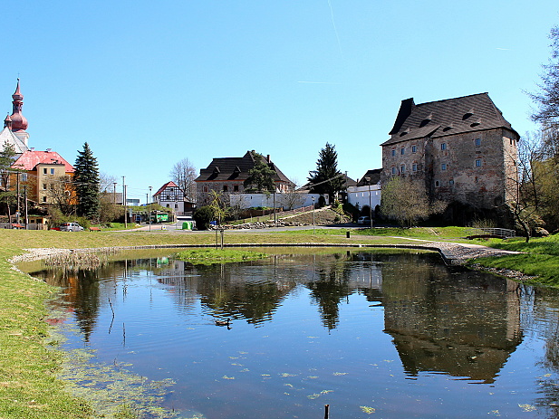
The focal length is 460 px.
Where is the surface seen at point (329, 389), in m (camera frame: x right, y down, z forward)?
(0.83, 2.98, 7.68)

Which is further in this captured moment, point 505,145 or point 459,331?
point 505,145

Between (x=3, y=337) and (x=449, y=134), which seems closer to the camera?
(x=3, y=337)

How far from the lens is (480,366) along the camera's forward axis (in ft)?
29.1

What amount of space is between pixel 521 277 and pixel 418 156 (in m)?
46.8

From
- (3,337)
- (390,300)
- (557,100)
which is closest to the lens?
(3,337)

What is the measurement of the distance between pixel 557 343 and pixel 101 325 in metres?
11.1

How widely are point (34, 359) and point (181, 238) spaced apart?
38.7m

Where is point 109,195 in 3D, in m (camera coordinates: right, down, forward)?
(-26.80, -2.29, 73.60)

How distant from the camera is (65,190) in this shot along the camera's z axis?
69355 mm

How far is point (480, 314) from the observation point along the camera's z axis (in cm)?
1337

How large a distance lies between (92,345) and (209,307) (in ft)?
15.9

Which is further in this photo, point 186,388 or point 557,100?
point 557,100

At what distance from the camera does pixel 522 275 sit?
68.6ft

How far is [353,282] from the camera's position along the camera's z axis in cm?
2027

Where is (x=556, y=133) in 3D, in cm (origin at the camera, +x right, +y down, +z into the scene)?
(1392, -382, 2312)

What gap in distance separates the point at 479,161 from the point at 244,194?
3669 centimetres

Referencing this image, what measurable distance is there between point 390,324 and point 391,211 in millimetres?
48724

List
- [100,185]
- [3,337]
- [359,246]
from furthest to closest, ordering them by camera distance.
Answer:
[100,185], [359,246], [3,337]

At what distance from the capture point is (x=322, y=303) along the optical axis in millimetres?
15660

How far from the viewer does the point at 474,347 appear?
10.0m

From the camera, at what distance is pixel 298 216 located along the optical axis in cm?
6778

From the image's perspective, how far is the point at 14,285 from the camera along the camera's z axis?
1602 cm
